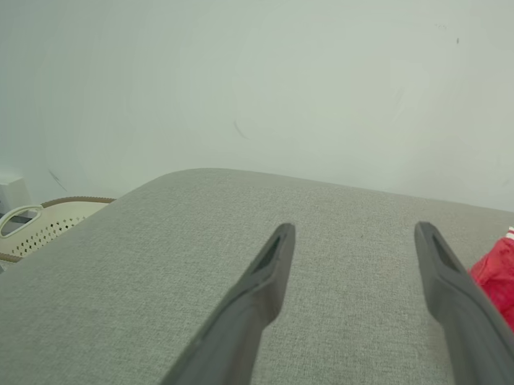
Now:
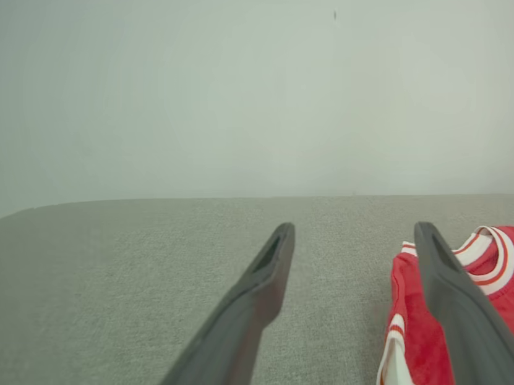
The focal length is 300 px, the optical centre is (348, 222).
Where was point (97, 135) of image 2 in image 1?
[247, 121]
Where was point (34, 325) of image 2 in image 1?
[221, 242]
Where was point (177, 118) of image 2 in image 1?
[309, 115]
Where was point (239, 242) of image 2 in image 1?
[356, 217]
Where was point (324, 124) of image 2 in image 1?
[429, 135]
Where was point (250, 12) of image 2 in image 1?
[385, 34]
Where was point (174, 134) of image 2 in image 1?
[304, 128]
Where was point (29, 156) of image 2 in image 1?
[196, 130]
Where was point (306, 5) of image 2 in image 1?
[434, 31]
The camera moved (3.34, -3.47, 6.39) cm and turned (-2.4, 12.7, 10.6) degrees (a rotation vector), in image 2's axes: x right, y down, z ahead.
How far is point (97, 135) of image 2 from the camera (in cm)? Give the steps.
In image 1: (247, 121)
Lens distortion: too large to triangulate
Depth by eye ≈ 45.0 cm
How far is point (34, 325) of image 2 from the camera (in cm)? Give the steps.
In image 1: (221, 242)
Lens distortion: too large to triangulate
Depth by eye ≈ 19.1 cm
